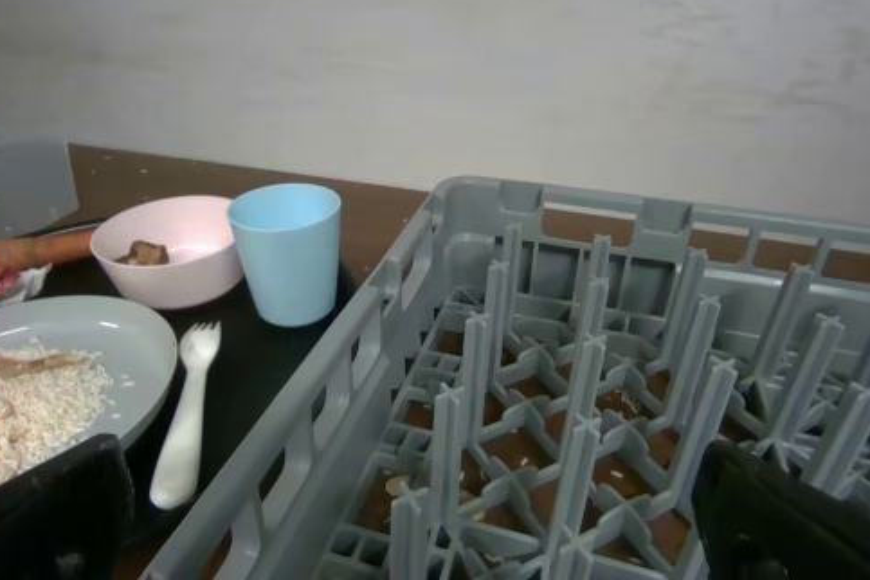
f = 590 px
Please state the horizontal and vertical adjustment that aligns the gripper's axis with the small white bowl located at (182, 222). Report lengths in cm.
19.1 cm left, 11.0 cm down.
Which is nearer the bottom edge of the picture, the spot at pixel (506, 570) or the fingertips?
The spot at pixel (506, 570).
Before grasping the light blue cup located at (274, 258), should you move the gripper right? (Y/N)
N.
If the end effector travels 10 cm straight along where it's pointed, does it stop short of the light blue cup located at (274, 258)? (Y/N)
Y.
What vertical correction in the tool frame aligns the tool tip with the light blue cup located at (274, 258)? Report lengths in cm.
8.9 cm down.
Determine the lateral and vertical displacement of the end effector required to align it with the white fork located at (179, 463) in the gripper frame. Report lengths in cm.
11.8 cm left, 15.4 cm down.
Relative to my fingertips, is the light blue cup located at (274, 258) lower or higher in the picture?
Higher.
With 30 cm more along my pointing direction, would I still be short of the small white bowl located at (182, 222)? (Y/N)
Y.
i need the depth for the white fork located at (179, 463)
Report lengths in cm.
30.3 cm.
